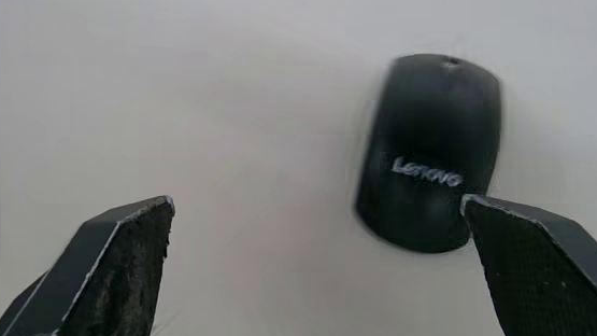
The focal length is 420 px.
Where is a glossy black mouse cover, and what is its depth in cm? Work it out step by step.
Position in the image: (432, 148)
Edges: (370, 138), (493, 168)
Size in the image = sqrt((493 - 370)**2 + (168 - 138)**2) = 127 px
Actual size ~ 5.2 cm
Depth = focal length * actual size / size in the image = 420 * 5.2 / 127 = 17.2 cm
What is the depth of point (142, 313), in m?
0.078
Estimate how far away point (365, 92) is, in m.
0.219
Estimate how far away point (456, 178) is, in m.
0.166
